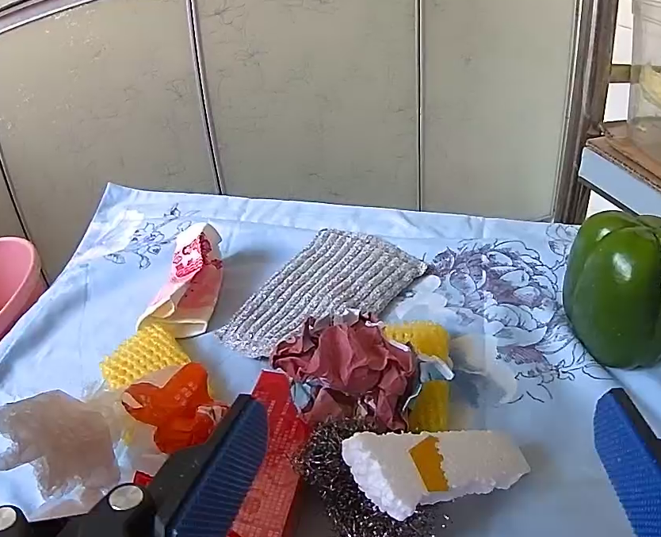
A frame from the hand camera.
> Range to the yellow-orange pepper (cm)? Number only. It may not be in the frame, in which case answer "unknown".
unknown
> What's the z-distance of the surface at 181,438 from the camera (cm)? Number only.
19.8
